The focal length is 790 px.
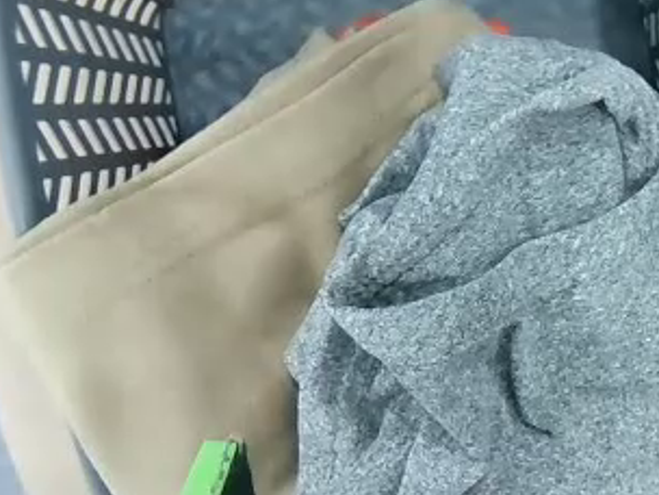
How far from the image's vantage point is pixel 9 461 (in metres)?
1.387

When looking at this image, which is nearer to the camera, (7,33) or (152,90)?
(7,33)

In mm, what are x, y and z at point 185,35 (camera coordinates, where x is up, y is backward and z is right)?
(88, -322, -62)

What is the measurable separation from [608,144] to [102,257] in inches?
5.11

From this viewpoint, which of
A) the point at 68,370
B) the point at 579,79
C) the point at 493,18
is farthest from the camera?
the point at 493,18

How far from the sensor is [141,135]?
0.294 meters

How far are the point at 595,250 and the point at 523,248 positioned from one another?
0.020m

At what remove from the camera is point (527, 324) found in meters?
0.178

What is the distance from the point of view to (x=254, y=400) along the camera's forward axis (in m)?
0.209

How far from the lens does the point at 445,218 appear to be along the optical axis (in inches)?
6.70

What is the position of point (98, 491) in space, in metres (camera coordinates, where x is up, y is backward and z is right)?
(-0.076, -0.229, -0.072)

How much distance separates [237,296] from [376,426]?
0.050m

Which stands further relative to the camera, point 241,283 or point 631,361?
point 241,283

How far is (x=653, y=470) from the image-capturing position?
0.182 meters

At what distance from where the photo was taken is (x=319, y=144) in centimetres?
20.5

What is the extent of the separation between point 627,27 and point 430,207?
0.557ft

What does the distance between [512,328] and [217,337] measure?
7.7cm

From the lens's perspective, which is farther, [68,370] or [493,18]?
[493,18]

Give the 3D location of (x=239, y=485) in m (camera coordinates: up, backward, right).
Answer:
(-0.040, -0.127, -0.016)

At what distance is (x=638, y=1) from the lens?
28.4cm

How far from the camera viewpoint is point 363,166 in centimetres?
20.9

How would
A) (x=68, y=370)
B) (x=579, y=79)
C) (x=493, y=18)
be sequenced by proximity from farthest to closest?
(x=493, y=18)
(x=68, y=370)
(x=579, y=79)

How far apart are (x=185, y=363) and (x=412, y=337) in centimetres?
6.8
